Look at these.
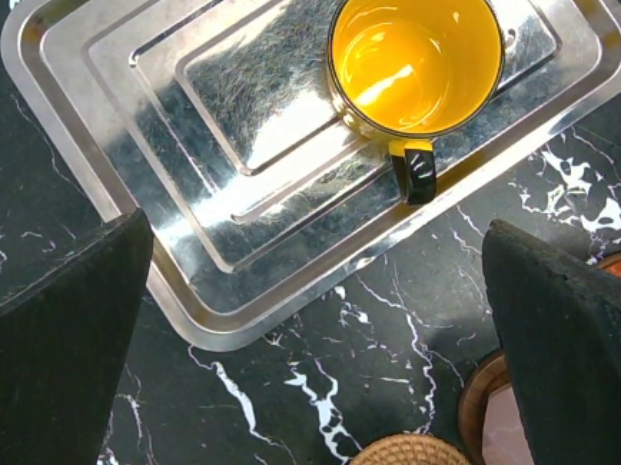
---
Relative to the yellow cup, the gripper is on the left.
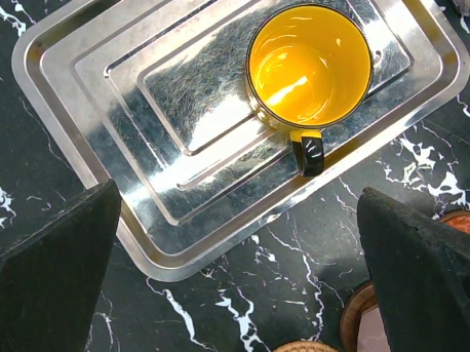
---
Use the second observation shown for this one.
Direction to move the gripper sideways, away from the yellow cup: left.
